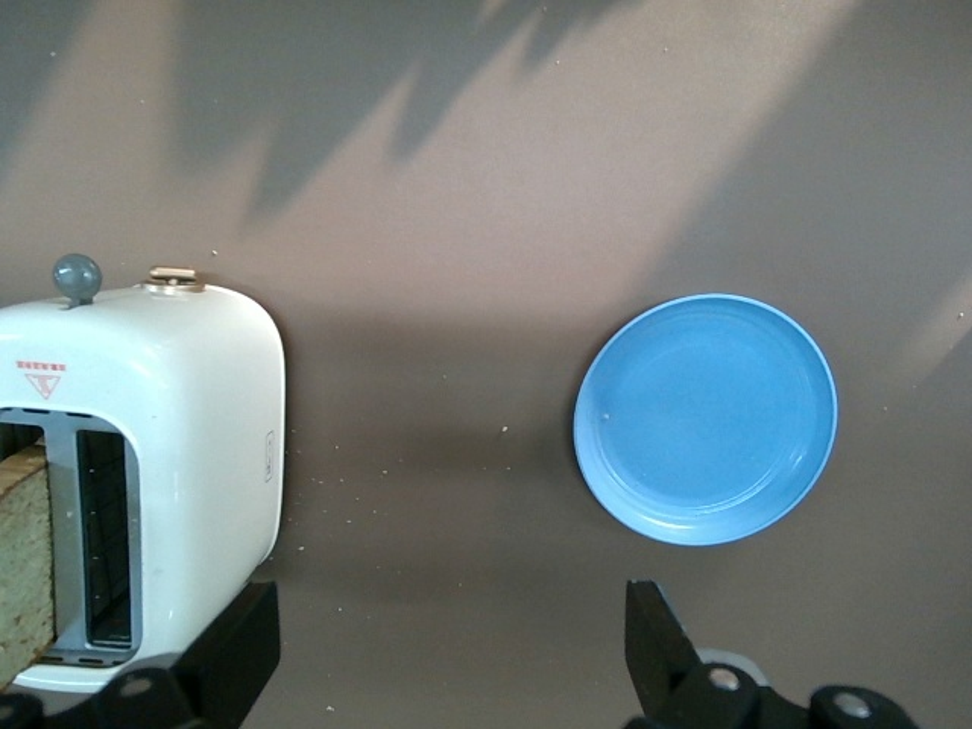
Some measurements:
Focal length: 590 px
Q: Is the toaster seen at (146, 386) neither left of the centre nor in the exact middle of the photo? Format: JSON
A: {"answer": "no"}
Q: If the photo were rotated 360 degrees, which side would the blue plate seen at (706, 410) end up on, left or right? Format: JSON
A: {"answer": "right"}
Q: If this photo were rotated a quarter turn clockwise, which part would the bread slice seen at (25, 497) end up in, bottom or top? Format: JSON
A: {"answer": "top"}
